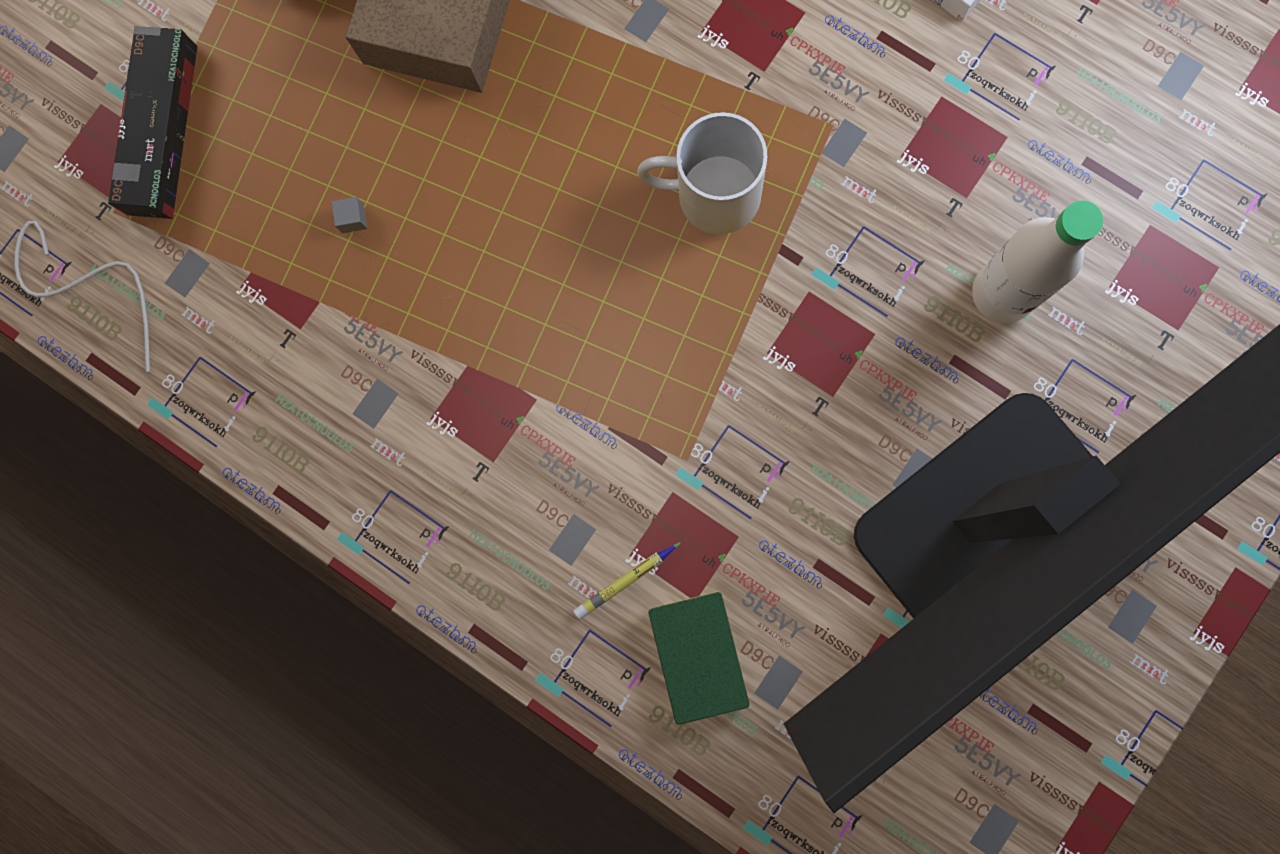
Q: is the spot at pixel (400,663) further away than 1000 mm from cam
Answer yes or no.
A: yes
Q: Please report the distance between the lens and the pen @ (622,582).
A: ~1091 mm
Q: How far away from the viewer does the spot at pixel (999,469) sit?
A: ~1086 mm
Q: how far between the box @ (153,122) and the pen @ (622,582)
A: ~624 mm
Q: Now find how far the mug @ (715,170) is from the spot at pixel (999,469).
A: ~385 mm
Q: depth from camera for the cube @ (349,215)
A: ~1131 mm
Q: how far between the spot at pixel (1236,325) and the cube @ (349,215)
A: ~832 mm
